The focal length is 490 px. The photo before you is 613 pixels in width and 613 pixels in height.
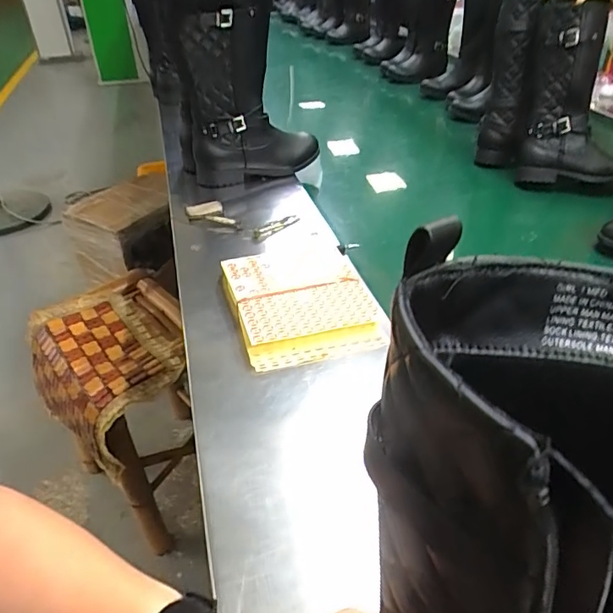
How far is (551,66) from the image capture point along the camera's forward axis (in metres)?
0.934

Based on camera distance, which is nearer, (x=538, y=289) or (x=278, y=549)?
(x=538, y=289)

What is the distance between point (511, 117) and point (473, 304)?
1.044 metres

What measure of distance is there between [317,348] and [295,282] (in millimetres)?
111

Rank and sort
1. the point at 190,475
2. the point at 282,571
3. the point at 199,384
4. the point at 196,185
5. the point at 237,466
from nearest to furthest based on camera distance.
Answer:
the point at 282,571 → the point at 237,466 → the point at 199,384 → the point at 196,185 → the point at 190,475

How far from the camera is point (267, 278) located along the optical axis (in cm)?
63.4

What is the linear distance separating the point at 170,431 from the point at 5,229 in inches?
56.66

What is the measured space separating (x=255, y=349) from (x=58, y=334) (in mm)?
604

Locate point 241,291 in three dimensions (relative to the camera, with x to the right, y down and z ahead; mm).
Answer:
(-80, -18, 611)

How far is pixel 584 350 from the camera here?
16.2 centimetres

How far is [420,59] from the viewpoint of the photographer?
177.8 centimetres

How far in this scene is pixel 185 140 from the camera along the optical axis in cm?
94.5

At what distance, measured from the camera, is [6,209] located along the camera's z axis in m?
2.312

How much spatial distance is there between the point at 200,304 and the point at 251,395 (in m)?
0.192

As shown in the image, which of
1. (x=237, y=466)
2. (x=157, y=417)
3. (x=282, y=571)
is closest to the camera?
(x=282, y=571)

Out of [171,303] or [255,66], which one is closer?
[255,66]

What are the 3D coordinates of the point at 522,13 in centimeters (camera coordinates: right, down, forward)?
(42.8, -58.0, 97.7)

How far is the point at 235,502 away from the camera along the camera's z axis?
1.335 ft

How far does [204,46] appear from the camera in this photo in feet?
2.615

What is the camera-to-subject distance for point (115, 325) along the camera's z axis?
3.299 feet

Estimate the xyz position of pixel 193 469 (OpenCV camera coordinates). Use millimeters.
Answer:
(-292, 421, 1276)

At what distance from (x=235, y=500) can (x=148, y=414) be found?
3.633 ft

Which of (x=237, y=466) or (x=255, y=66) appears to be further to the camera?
(x=255, y=66)
